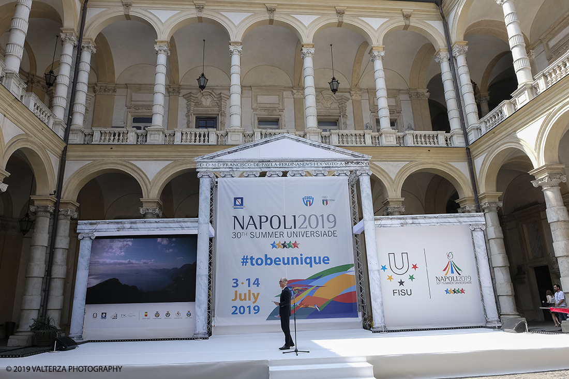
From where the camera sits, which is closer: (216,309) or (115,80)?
(216,309)

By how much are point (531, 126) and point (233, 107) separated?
957 cm

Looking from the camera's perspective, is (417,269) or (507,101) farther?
(507,101)

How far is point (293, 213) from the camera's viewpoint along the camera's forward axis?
10102 mm

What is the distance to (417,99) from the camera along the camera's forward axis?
18.5 metres

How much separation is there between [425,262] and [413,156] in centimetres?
515

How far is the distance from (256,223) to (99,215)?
981cm

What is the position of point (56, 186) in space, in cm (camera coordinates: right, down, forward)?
(-735, -10, 1251)

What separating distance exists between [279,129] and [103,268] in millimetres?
10185

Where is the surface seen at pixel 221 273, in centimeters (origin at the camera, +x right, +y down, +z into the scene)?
(-156, 208, 962)

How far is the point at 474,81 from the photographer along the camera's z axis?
18.5m

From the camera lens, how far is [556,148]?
10.7 metres

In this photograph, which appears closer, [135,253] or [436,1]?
[135,253]

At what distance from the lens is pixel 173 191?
17047mm

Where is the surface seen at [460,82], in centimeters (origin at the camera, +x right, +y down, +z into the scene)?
(670, -409, 1480)

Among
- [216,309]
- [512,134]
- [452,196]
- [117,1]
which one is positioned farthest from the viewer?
[452,196]

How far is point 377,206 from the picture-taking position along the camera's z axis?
17.8 metres

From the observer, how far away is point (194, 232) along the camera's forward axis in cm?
986

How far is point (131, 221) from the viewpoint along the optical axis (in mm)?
9867

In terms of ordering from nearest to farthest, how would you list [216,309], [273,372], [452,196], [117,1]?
1. [273,372]
2. [216,309]
3. [117,1]
4. [452,196]

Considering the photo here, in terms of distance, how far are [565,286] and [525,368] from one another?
16.5 feet

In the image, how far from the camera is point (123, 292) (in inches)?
372

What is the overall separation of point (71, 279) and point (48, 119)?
22.3ft
